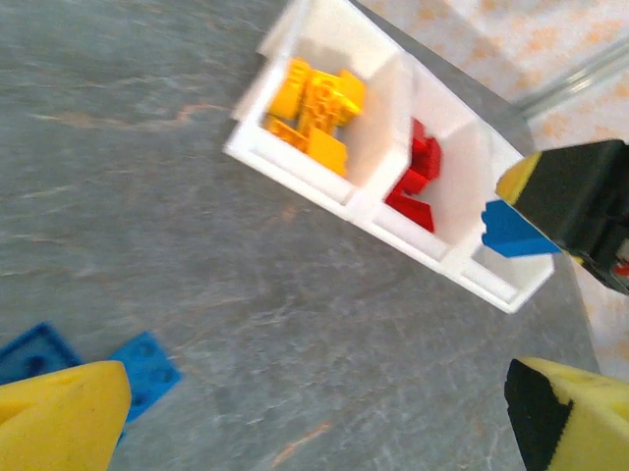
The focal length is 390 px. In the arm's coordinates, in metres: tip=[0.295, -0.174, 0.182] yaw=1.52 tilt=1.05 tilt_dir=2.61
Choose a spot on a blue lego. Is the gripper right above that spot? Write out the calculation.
Blue lego: at (151, 373)
Spot straight below the gripper: (154, 395)
Gap right in the picture ≈ -0.004 m
Gap up in the picture ≈ 0.010 m
Picture right, in the arm's axes = (cos(yaw), sin(yaw)) = (cos(1.52), sin(1.52)) = (0.051, 0.999)
Picture up, in the arm's axes = (-sin(yaw), cos(yaw)) = (-0.999, 0.051)
Move = gap right × picture right + gap up × picture up = -0.004 × (0.051, 0.999) + 0.010 × (-0.999, 0.051) = (-0.010, -0.003) m
New position = tip + move = (0.295, -0.174) + (-0.010, -0.003) = (0.285, -0.177) m
Length of the move = √((-0.010)² + (-0.003)²) = 0.010 m
Lined up (within 0.02 m)? 0.010 < 0.02, so yes
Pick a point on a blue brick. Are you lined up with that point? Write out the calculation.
Blue brick: at (37, 352)
Spot straight below the gripper: (154, 395)
Gap right in the picture ≈ -0.052 m
Gap up in the picture ≈ 0.019 m
Picture right, in the arm's axes = (cos(yaw), sin(yaw)) = (cos(1.52), sin(1.52)) = (0.051, 0.999)
Picture up, in the arm's axes = (-sin(yaw), cos(yaw)) = (-0.999, 0.051)
Move = gap right × picture right + gap up × picture up = -0.052 × (0.051, 0.999) + 0.019 × (-0.999, 0.051) = (-0.022, -0.051) m
New position = tip + move = (0.295, -0.174) + (-0.022, -0.051) = (0.273, -0.225) m
Length of the move = √((-0.022)² + (-0.051)²) = 0.056 m
Lined up (within 0.02 m)? 0.056 ≥ 0.02, so no
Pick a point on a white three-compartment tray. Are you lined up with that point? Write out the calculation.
White three-compartment tray: at (328, 33)
Spot straight below the gripper: (154, 395)
Gap right in the picture ≈ 0.108 m
Gap up in the picture ≈ 0.321 m
Picture right, in the arm's axes = (cos(yaw), sin(yaw)) = (cos(1.52), sin(1.52)) = (0.051, 0.999)
Picture up, in the arm's axes = (-sin(yaw), cos(yaw)) = (-0.999, 0.051)
Move = gap right × picture right + gap up × picture up = 0.108 × (0.051, 0.999) + 0.321 × (-0.999, 0.051) = (-0.315, 0.124) m
New position = tip + move = (0.295, -0.174) + (-0.315, 0.124) = (-0.020, -0.050) m
Length of the move = √((-0.315)² + 0.124²) = 0.339 m
Lined up (within 0.02 m)? 0.339 ≥ 0.02, so no
